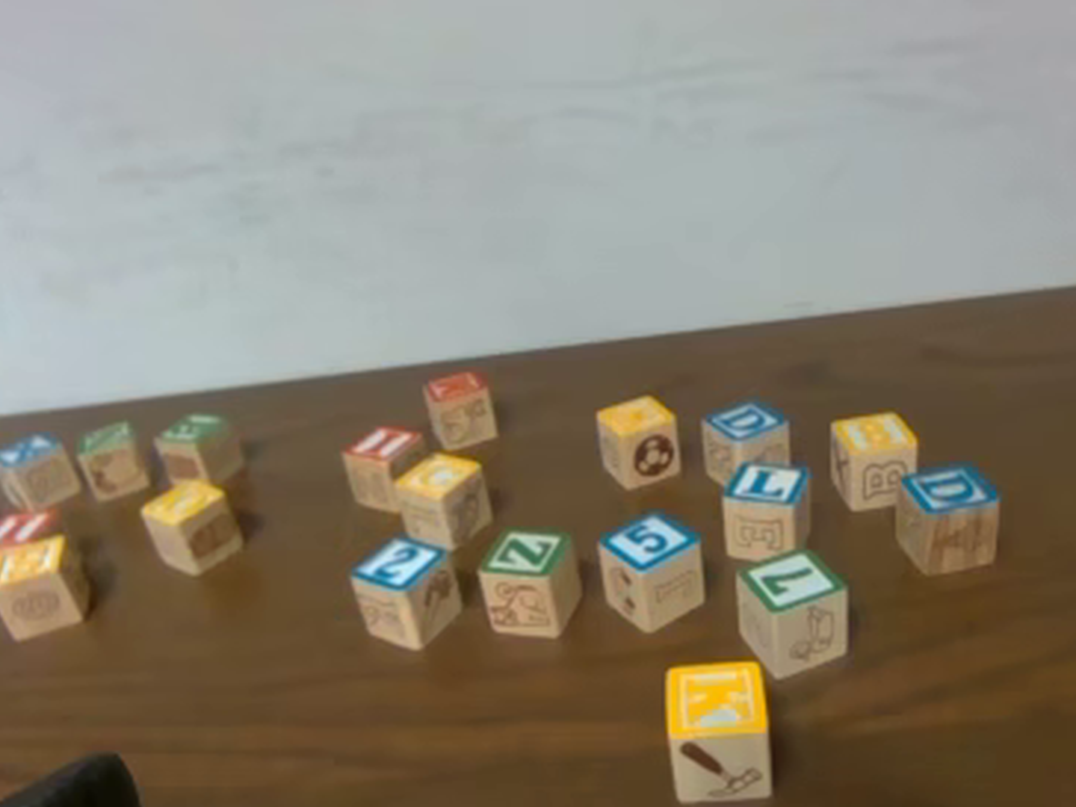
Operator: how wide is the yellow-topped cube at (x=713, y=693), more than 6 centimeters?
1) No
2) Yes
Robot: 1) No
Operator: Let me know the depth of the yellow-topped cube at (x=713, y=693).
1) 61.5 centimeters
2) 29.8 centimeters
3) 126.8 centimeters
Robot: 2) 29.8 centimeters
